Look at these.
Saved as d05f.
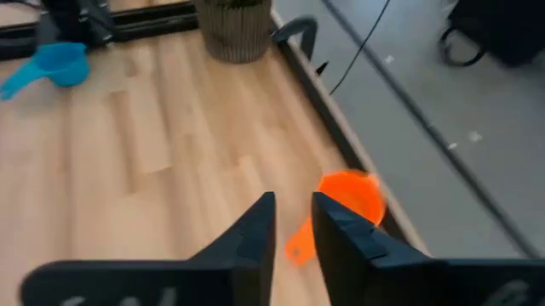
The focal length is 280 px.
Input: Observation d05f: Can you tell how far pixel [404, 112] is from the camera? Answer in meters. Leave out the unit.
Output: 1.72
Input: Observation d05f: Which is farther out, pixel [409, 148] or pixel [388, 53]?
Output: pixel [388, 53]
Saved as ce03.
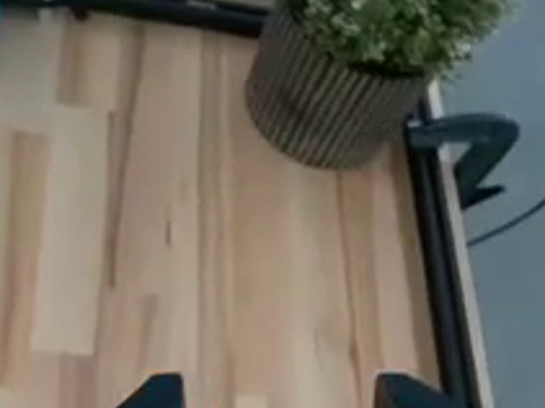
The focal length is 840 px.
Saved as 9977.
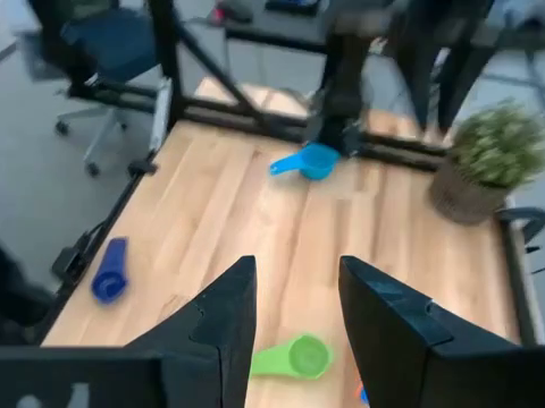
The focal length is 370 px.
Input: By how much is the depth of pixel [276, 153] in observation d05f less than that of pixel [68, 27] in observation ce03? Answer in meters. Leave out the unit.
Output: 0.26
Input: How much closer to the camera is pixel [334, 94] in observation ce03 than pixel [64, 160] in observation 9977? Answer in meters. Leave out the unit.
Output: 1.24
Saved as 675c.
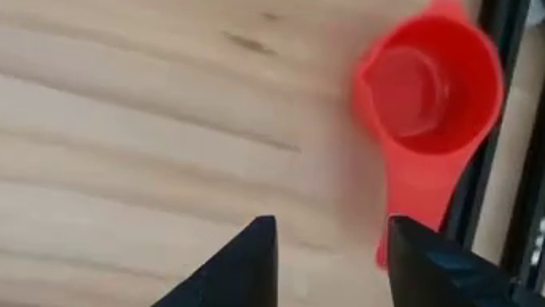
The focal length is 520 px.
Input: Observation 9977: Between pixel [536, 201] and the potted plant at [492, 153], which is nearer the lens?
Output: potted plant at [492, 153]
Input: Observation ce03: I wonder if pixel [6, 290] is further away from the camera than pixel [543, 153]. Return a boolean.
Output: false
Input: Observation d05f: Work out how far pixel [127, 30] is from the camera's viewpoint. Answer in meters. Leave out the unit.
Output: 0.54
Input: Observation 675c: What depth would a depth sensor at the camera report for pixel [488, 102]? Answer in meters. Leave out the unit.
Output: 0.27
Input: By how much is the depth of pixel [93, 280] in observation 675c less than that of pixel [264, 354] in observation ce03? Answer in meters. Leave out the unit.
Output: 0.30
